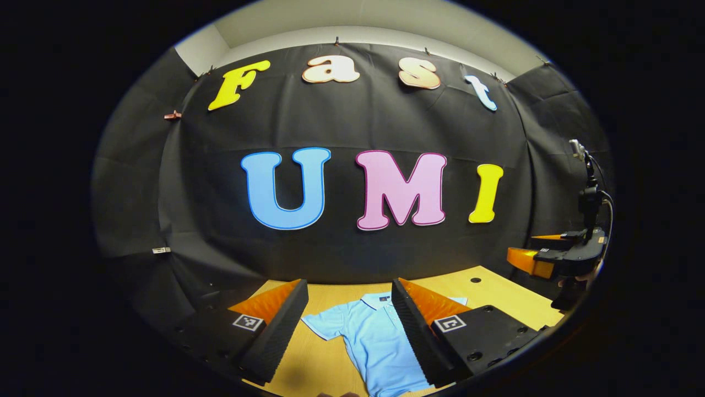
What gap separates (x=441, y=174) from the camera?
2.054 ft

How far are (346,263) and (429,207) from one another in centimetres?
41.2

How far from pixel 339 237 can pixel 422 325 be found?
587 millimetres

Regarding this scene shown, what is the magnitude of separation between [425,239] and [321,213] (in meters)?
0.424

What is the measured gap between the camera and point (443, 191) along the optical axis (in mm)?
631

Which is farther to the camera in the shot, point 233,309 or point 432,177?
point 432,177

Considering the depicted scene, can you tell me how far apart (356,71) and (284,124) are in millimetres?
435

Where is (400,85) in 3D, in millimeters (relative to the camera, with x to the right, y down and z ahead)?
(220, -592, 602)

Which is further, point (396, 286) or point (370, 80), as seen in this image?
point (370, 80)

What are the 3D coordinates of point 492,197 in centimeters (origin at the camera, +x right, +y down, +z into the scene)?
(66.7, -2.6, 63.3)

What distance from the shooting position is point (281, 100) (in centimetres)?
58.4

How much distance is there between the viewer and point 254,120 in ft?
1.915

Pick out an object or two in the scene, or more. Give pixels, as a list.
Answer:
- light blue shirt (374,342)
- wooden table (495,291)

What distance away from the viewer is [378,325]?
0.407m

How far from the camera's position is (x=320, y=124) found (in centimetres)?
60.1

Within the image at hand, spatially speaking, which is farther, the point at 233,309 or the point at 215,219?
the point at 215,219

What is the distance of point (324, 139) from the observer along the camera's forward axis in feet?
1.985

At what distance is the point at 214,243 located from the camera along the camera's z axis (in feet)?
1.928
